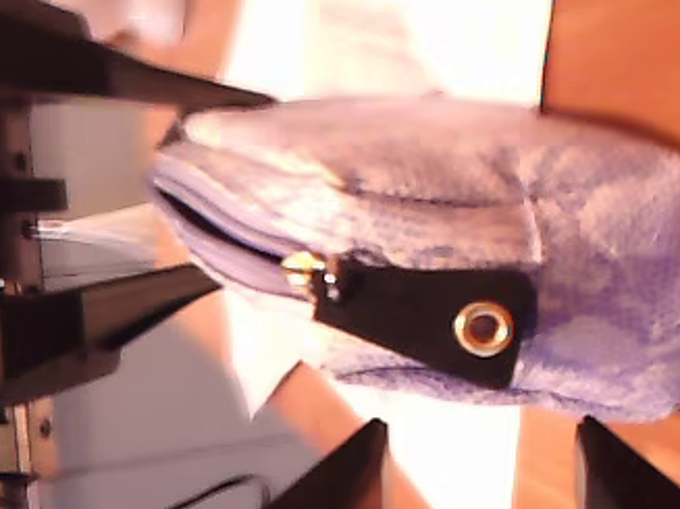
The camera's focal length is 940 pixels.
<question>How wide does the gold eyelet measure? Tell me briefly.</question>
<answer>The gold eyelet: about 0.4 inches.</answer>
<question>What's the range from the camera to the gold eyelet? Tell me briefly.</question>
<answer>Depth: 6.4 inches.</answer>
